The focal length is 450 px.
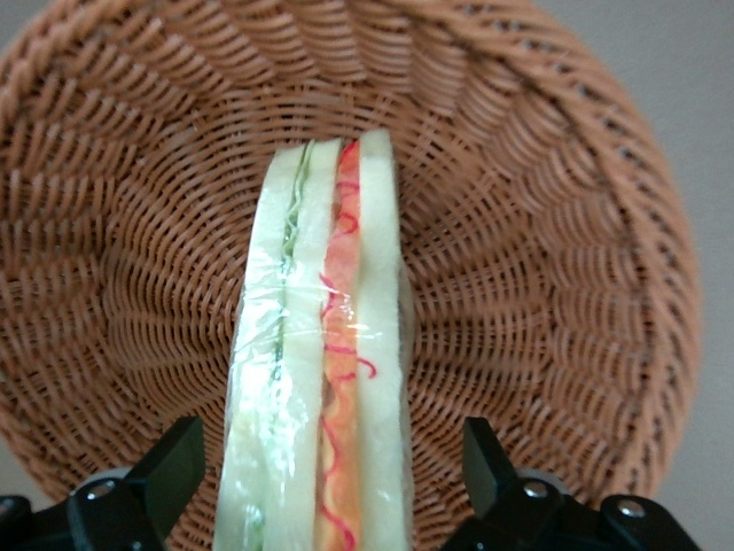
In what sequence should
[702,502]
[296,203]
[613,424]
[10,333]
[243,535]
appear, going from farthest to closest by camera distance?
[702,502], [10,333], [613,424], [296,203], [243,535]

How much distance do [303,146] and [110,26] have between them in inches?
2.92

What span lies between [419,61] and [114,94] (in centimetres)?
11.9

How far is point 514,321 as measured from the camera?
0.201 m

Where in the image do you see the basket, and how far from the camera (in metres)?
(549, 230), 0.178 metres

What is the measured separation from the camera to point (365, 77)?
17.4 centimetres

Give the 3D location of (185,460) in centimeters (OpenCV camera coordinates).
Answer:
(-5.6, 5.4, 13.4)

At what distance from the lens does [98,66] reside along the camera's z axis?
160 mm

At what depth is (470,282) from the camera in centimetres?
19.8

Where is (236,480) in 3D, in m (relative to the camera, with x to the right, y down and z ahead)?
(-0.036, 0.053, 0.118)

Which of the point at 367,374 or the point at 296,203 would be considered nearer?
the point at 367,374

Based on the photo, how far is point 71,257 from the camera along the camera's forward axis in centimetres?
20.8

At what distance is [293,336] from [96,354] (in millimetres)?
155

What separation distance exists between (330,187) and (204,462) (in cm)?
10.3

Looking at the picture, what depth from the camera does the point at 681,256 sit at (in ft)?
0.461

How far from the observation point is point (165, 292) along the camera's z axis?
216mm

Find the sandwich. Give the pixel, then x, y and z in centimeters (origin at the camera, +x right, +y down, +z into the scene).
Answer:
(321,379), at (-1.3, 2.7, 12.3)

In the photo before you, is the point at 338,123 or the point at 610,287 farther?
the point at 338,123

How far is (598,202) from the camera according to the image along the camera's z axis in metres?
0.149
